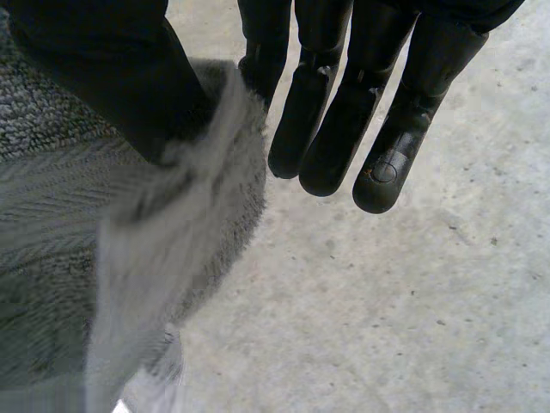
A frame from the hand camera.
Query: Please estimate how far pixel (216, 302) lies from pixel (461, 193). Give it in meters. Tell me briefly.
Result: The distance from pixel (216, 302) to pixel (461, 193) is 0.428 m.
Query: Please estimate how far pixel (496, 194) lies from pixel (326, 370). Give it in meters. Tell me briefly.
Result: The distance from pixel (496, 194) to pixel (326, 370) is 0.382 m.
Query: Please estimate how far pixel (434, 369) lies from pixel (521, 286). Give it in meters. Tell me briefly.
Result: The distance from pixel (434, 369) to pixel (521, 286) is 0.181 m.
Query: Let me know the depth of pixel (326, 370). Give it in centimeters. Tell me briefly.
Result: Looking through the camera, pixel (326, 370) is about 50.3 cm away.
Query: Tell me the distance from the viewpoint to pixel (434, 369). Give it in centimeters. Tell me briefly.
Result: Pixel (434, 369) appears at a camera distance of 49.1 cm.
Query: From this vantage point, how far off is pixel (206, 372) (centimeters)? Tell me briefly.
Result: The camera is separated from pixel (206, 372) by 51.7 cm.
